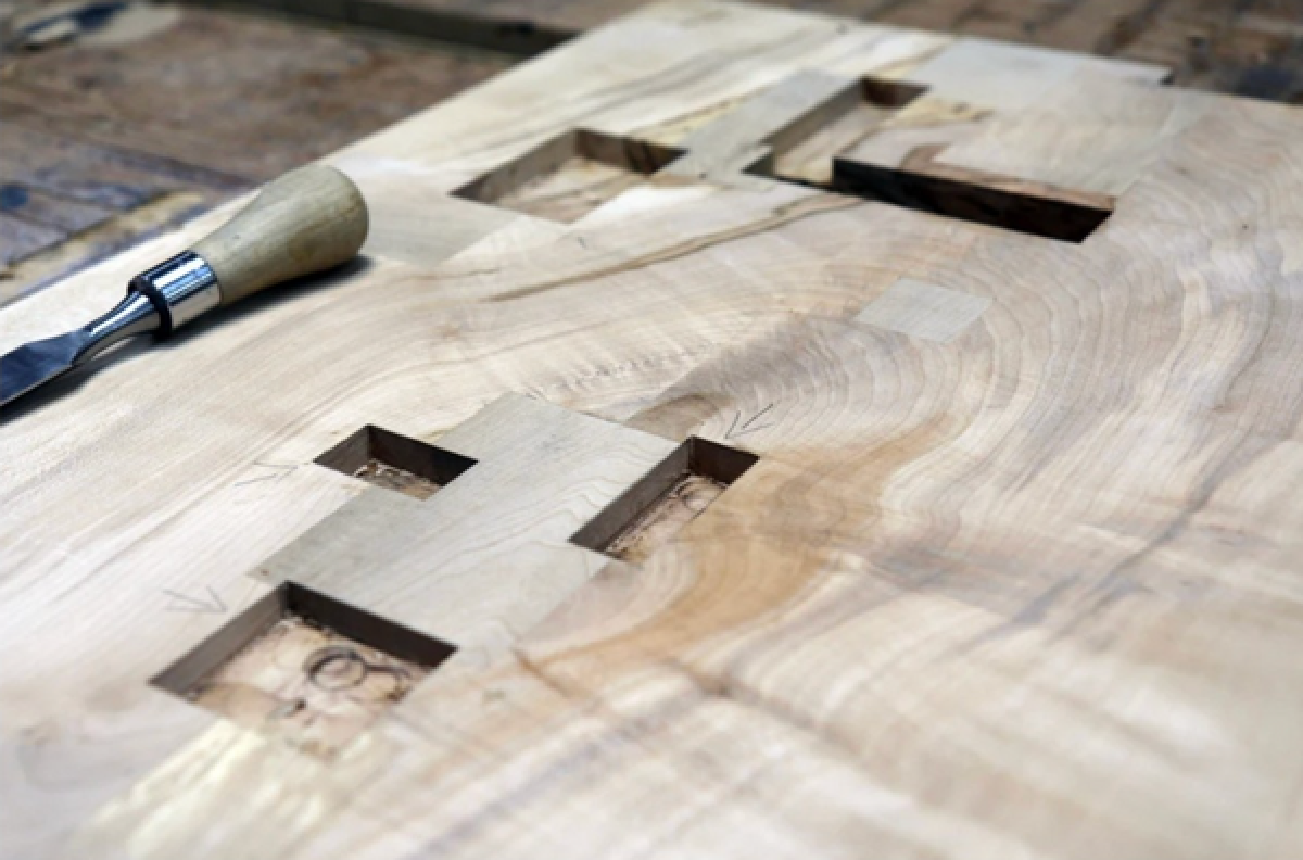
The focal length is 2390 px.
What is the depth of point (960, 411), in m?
0.79
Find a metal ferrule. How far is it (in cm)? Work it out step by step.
Pixel: (179, 289)
Edges: (131, 289), (218, 285)
Size in pixels = √((218 − 131)² + (289 − 285)²) = 87 px
Real size ≈ 3.0 cm
Depth = focal length × real size ÷ size in pixels = 2390 × 3.0 ÷ 87 = 82.4 cm
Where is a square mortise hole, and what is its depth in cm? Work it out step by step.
Pixel: (305, 667)
Edges: (153, 680), (450, 654)
Size in pixels = √((450 − 153)² + (680 − 654)²) = 298 px
Real size ≈ 8.8 cm
Depth = focal length × real size ÷ size in pixels = 2390 × 8.8 ÷ 298 = 70.6 cm
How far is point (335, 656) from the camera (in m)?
0.71
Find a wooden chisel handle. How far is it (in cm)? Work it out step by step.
Pixel: (263, 246)
Edges: (153, 302), (359, 194)
Size in pixels = √((359 − 153)² + (302 − 194)²) = 233 px
Real size ≈ 8.3 cm
Depth = focal length × real size ÷ size in pixels = 2390 × 8.3 ÷ 233 = 85.1 cm
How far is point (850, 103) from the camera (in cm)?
108.7
